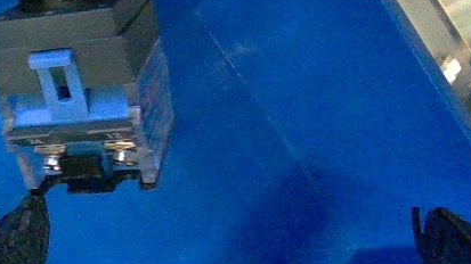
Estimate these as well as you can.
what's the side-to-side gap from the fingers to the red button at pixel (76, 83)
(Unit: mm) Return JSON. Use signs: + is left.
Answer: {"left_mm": 31}
